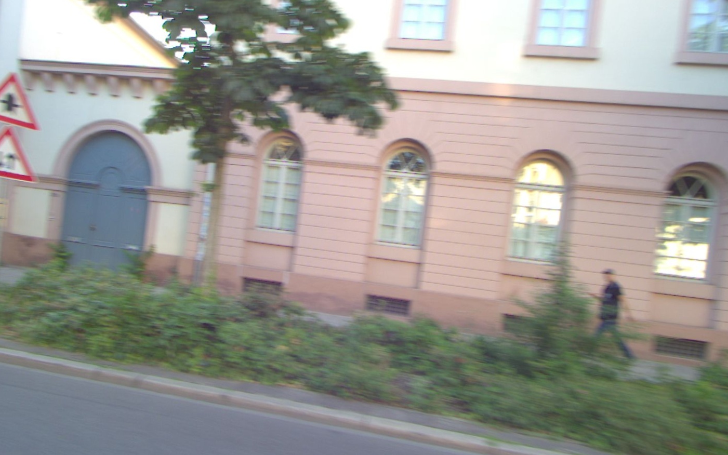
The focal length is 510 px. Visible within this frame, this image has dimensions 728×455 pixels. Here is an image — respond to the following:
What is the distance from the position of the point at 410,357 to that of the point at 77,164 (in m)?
11.5

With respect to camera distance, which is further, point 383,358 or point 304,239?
point 304,239

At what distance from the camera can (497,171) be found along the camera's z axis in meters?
11.9

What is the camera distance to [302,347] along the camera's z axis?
6630mm

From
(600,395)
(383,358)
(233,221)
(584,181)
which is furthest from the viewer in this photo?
(233,221)

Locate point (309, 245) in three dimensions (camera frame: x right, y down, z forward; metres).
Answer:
(-1.31, 0.41, 12.28)

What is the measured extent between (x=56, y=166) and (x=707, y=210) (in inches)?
634

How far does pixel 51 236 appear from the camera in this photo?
44.6 ft

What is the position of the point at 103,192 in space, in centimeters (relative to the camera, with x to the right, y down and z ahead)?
(-721, -93, 1378)

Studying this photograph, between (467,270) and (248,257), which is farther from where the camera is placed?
(248,257)

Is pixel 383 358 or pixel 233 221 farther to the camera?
pixel 233 221

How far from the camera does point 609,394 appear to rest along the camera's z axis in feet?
18.9

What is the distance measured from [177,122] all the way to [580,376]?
6.88m

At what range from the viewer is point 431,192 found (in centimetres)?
1233

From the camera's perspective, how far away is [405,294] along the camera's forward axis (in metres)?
11.8

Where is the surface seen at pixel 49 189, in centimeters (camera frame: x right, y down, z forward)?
(-868, -102, 1364)

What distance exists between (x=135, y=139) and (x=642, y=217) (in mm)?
12382

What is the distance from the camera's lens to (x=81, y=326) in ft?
19.7

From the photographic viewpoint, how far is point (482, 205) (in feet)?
39.0

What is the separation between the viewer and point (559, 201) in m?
12.2

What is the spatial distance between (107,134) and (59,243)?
10.5 feet

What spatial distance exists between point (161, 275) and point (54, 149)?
4.68 m

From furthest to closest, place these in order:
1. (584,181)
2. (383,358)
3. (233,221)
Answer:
1. (233,221)
2. (584,181)
3. (383,358)
